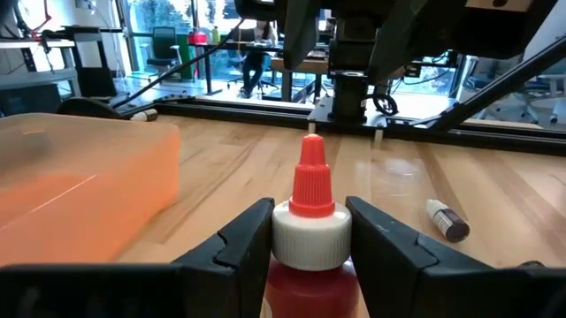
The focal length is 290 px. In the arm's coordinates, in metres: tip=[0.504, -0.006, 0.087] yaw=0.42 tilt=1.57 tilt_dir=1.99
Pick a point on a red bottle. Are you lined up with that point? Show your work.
Red bottle: pixel (309, 257)
Going straight down, the gripper lands: below the image
Error right in the image ≈ -0.002 m
Error up in the image ≈ -0.025 m (as if seen from straight overhead; perspective puts the point's pixel above the landing spot)
Image right, in the arm's axes = (cos(yaw), sin(yaw)) = (cos(0.42), sin(0.42)) = (0.913, 0.408)
Image up, in the arm's axes = (-sin(yaw), cos(yaw)) = (-0.408, 0.913)
Move = error right × image right + error up × image up = -0.002 × (0.913, 0.408) + (-0.025) × (-0.408, 0.913) = (0.008, -0.024) m
Target = tip + move = (0.504, -0.006) + (0.008, -0.024) = (0.512, -0.030) m
Distance to move = √(0.008² + (-0.024)²) = 0.025 m
Lined up (within 0.02 m)? 0.025 ≥ 0.02, so no
